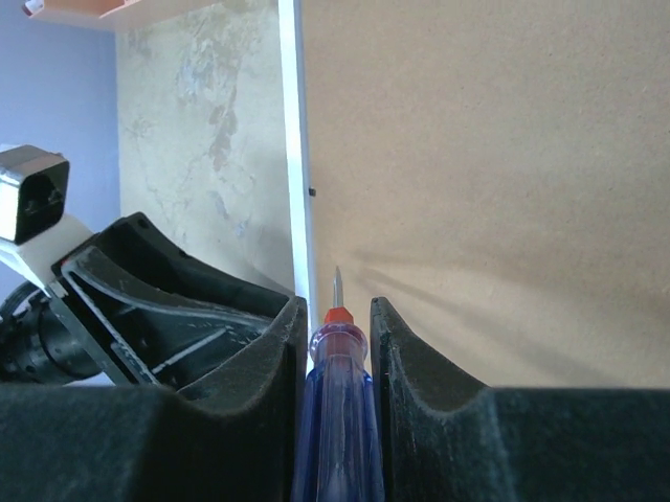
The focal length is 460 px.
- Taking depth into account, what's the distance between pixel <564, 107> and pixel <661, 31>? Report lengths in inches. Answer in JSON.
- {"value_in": 1.3}
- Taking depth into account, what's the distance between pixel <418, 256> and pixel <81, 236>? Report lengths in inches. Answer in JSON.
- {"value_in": 7.8}
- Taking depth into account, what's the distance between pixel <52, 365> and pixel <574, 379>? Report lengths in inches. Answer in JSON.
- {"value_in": 10.9}
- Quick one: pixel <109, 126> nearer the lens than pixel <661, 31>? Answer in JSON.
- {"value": false}
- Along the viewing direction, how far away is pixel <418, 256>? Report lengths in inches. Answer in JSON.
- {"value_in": 8.5}
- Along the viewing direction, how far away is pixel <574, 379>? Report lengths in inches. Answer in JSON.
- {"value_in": 6.5}
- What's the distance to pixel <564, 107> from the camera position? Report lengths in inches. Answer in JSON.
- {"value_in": 6.2}
